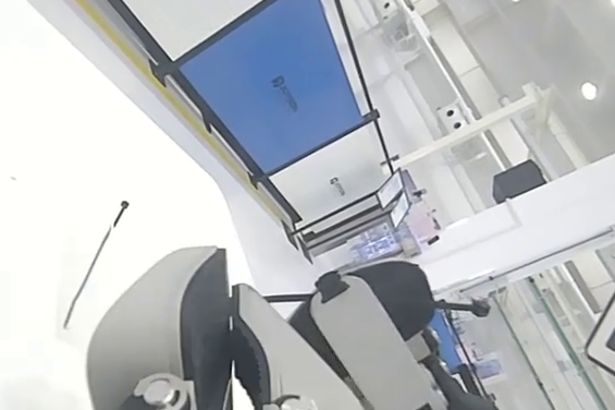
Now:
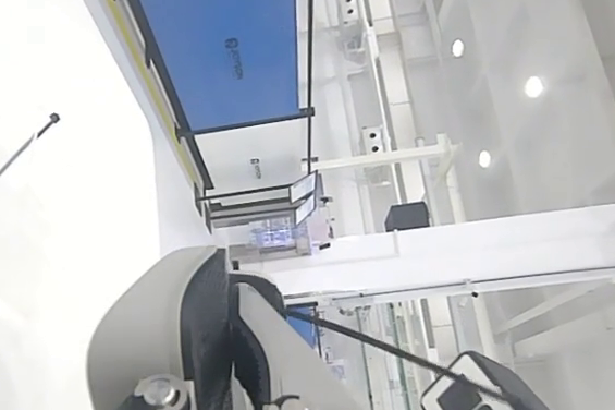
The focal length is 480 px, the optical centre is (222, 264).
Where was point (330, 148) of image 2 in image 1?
[408, 142]
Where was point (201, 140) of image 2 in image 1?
[277, 178]
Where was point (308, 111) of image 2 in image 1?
[372, 115]
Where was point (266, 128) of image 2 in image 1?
[335, 145]
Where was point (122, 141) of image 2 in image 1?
[193, 204]
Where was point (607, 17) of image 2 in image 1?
out of view
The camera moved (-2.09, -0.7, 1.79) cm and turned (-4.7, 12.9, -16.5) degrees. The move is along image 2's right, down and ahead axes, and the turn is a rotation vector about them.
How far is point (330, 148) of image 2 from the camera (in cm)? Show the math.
In image 1: (408, 142)
Lens distortion: small
Corrected for the turn = (408, 142) rotated by (4.7, -12.9, 16.5) degrees = (326, 150)
Shift in x = 326 - 330 = -4 px, too small to triangulate
Estimated depth ≈ 469.1 cm
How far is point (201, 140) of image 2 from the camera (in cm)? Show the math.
In image 1: (277, 178)
Lens distortion: small
Corrected for the turn = (277, 178) rotated by (4.7, -12.9, 16.5) degrees = (198, 142)
Shift in x = 198 - 201 = -3 px, too small to triangulate
Estimated depth ≈ 272.5 cm
